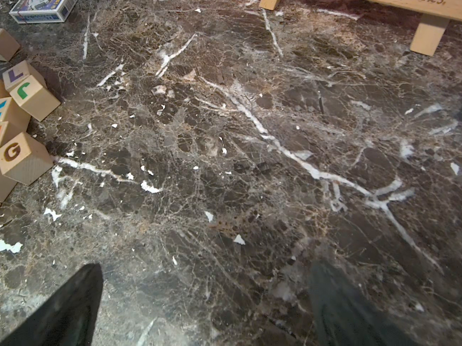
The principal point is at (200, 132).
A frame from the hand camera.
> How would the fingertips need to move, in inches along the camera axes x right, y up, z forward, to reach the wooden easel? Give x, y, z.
(7.4, 5.9, 3.5)
